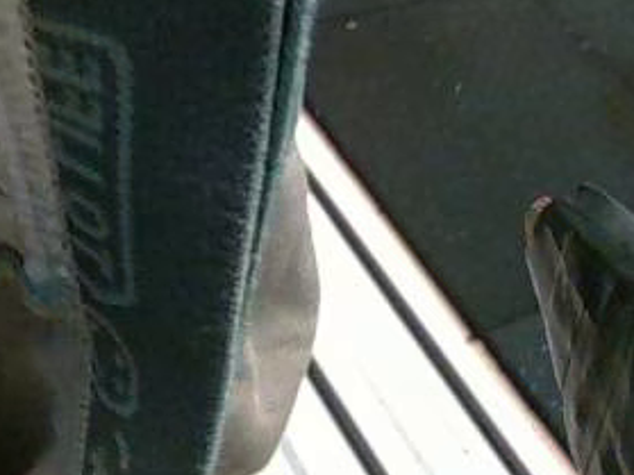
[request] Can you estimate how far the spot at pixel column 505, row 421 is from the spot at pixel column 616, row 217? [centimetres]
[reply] About 84.7 cm
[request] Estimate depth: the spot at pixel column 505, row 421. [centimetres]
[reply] About 91.8 cm
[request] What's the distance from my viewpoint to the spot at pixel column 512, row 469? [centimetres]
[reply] About 77.4 cm
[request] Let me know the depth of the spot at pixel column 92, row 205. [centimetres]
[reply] About 8.8 cm
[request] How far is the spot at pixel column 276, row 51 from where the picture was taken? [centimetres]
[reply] About 7.4 cm
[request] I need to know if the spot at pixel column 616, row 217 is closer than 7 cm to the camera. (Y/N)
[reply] N
